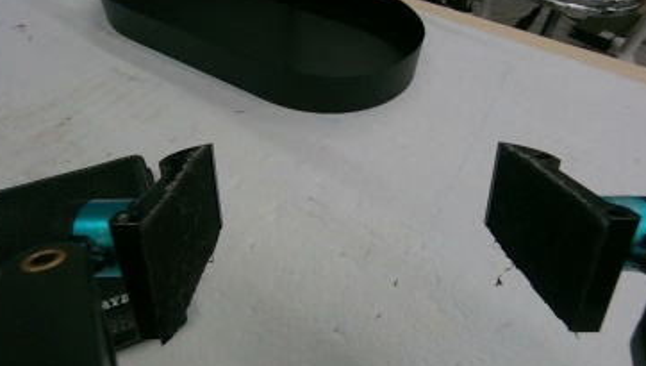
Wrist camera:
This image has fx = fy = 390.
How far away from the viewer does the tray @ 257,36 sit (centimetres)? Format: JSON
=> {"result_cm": 33.5}
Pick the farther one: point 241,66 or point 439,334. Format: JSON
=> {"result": "point 241,66"}
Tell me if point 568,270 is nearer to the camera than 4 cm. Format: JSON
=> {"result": false}
